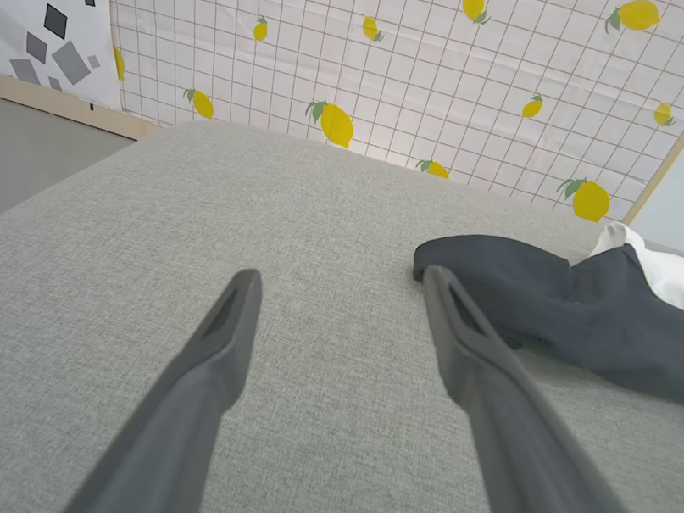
**Identify the one closer to the camera: the point at column 350, row 318 or the point at column 661, row 134.**
The point at column 350, row 318.

**How far from the camera would you say the point at column 181, row 302 is? Report lengths in centimeters. Round it. Don't use digits.**
Twenty-three centimetres.

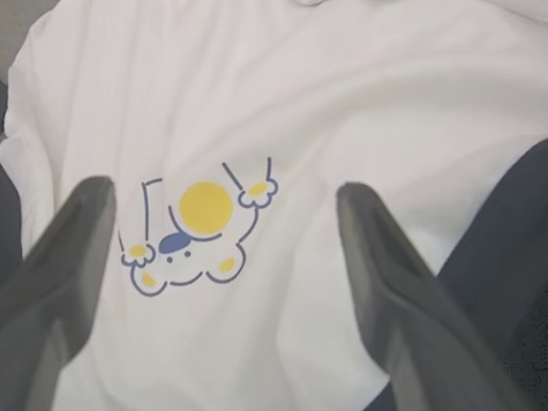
**How far from the camera would you say the point at column 437, row 230 is? Report lengths in centimeters. Round it. Don't use digits.**
Twenty-two centimetres.

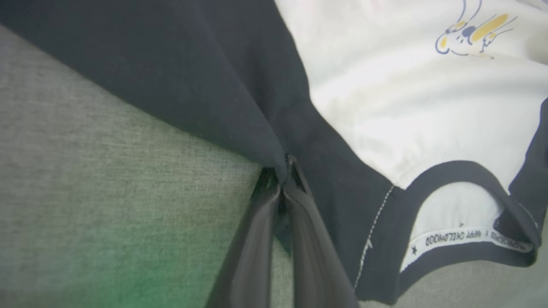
**How far from the camera would you say the garment @ column 385, row 98 is? Report lengths in centimeters. Round it. Don't use digits.**
Twelve centimetres.

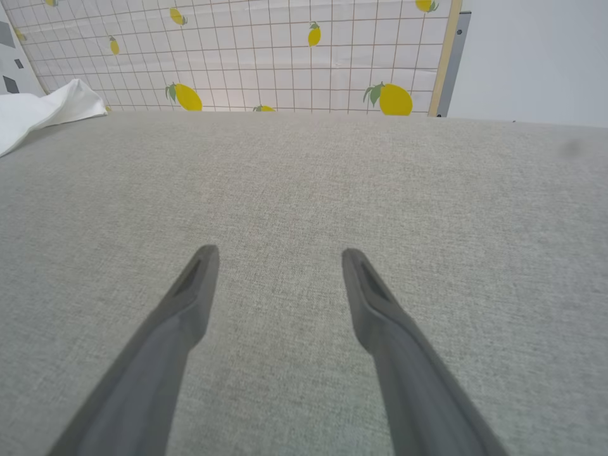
**How far from the camera would you say the lemon-print panel @ column 275, row 57 is? Report lengths in centimeters. Round it. Don't use digits.**
Seventy-seven centimetres.

